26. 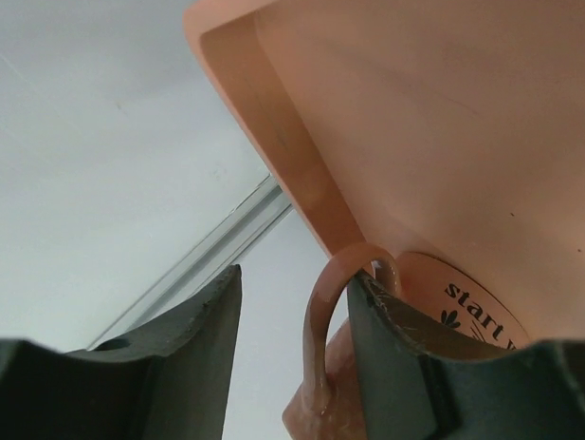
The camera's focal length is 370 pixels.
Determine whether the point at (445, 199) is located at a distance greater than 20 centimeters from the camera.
no
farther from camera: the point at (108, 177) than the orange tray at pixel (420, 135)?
yes
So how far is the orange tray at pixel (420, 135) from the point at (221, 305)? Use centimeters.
7.2 centimeters
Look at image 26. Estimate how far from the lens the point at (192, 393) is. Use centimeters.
7.8 centimeters
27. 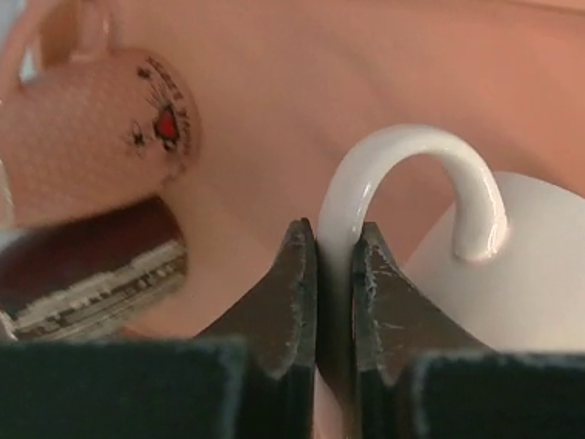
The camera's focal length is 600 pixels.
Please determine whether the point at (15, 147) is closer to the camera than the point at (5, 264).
yes
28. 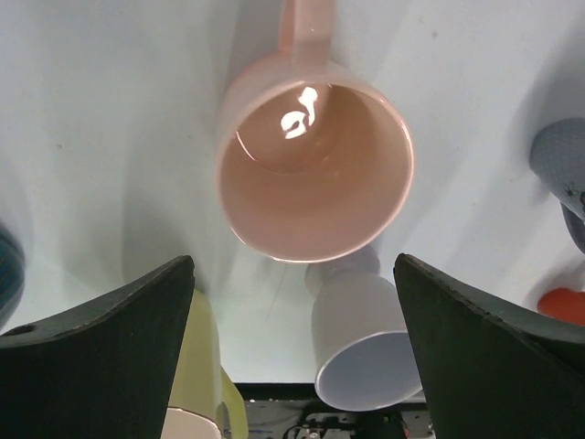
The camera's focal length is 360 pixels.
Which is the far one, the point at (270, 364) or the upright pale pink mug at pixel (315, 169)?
the point at (270, 364)
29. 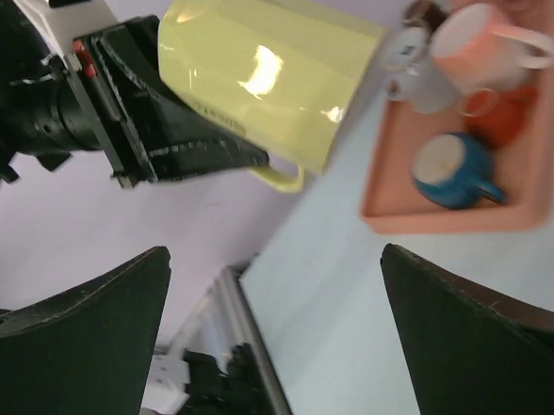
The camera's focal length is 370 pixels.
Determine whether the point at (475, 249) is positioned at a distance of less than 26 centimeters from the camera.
no
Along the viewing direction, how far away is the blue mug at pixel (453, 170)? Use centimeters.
40.6 centimeters
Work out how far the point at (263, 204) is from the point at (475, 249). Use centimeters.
44.9 centimeters
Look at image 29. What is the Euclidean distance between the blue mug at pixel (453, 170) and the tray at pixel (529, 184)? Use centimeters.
7.4 centimeters
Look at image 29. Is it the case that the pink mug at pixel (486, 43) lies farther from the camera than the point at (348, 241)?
no
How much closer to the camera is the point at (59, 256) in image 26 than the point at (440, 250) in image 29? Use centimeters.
25.4 centimeters
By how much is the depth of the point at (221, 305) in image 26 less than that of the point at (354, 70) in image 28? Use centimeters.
11.1 centimeters
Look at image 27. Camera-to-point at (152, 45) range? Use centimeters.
27.3 centimeters
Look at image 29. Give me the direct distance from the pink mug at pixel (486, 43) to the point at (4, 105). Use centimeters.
47.0 centimeters
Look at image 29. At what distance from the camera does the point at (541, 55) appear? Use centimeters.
41.7 centimeters
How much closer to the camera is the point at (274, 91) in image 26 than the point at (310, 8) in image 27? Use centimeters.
8.9 centimeters
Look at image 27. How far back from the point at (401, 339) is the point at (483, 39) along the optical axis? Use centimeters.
11.5 centimeters
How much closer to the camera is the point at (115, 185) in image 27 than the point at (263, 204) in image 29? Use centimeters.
54.0 centimeters
